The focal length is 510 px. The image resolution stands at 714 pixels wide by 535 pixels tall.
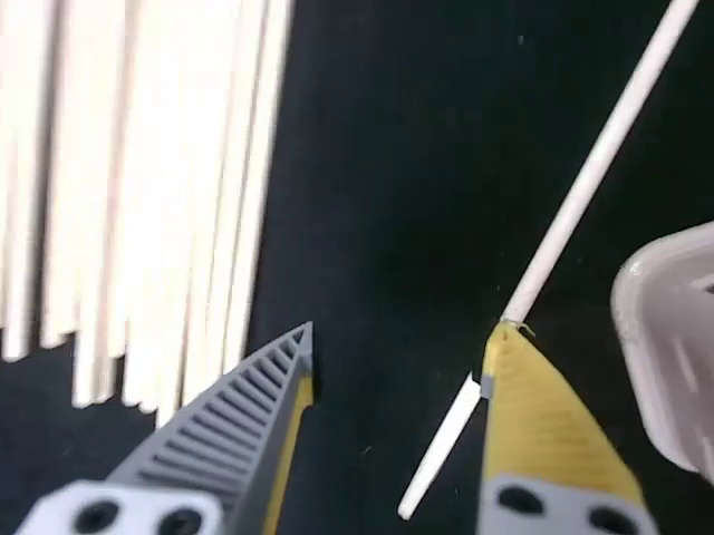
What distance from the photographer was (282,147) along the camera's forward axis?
143 millimetres

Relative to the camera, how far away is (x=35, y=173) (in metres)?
0.148

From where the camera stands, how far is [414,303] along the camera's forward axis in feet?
0.485

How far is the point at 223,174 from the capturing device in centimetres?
14.4

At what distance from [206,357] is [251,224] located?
0.141 feet

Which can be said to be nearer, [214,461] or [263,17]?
[214,461]

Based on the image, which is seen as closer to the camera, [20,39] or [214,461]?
[214,461]

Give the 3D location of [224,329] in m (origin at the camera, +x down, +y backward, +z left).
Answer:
(0.021, -0.151, 0.036)

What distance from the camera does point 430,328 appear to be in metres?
0.149

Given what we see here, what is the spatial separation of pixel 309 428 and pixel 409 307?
0.050 metres

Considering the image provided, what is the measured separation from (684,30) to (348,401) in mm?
136

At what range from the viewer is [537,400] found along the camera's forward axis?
0.332 ft

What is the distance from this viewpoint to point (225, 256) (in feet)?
0.484

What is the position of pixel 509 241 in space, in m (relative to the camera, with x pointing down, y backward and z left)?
(-0.005, -0.143, -0.046)

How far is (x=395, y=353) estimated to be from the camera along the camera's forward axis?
151mm

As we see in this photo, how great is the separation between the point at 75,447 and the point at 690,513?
0.194 metres

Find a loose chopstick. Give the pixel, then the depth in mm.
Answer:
(591, 178), 138 mm
